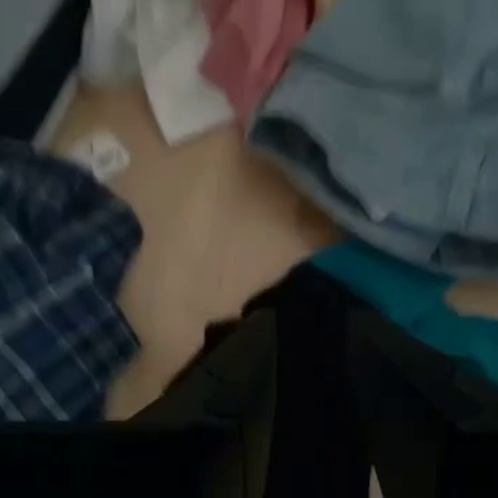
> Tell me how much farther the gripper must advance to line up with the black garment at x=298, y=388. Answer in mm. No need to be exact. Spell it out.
One hundred fifty-eight millimetres
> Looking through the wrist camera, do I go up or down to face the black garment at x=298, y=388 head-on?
Down
